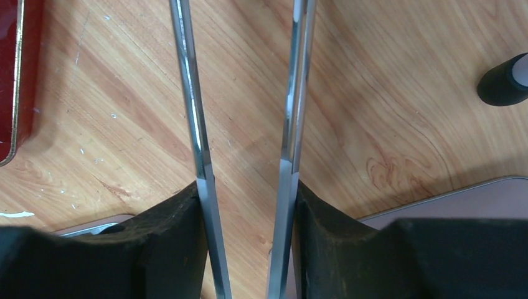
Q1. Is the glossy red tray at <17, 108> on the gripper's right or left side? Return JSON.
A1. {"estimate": "left"}

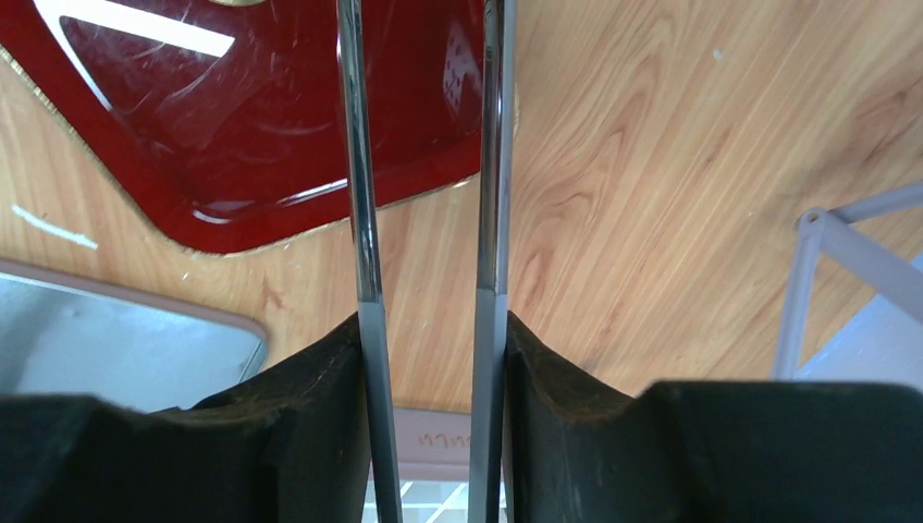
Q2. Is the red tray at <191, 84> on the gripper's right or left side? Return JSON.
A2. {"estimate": "left"}

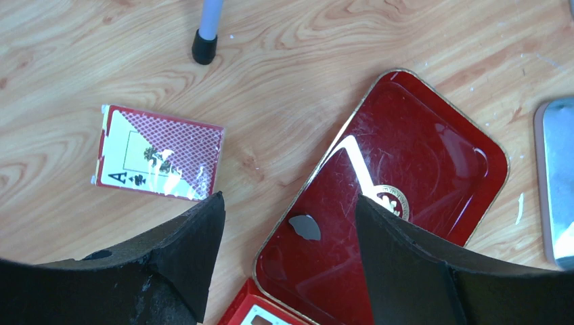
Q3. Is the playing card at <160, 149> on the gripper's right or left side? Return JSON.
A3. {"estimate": "left"}

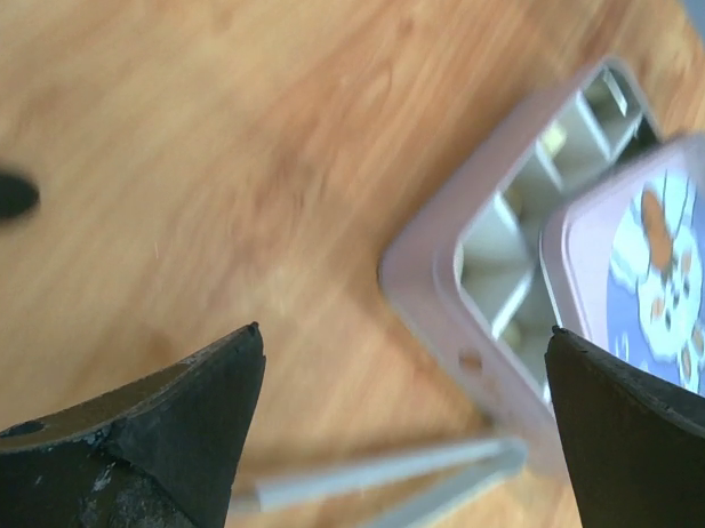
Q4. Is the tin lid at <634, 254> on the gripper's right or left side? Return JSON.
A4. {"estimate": "right"}

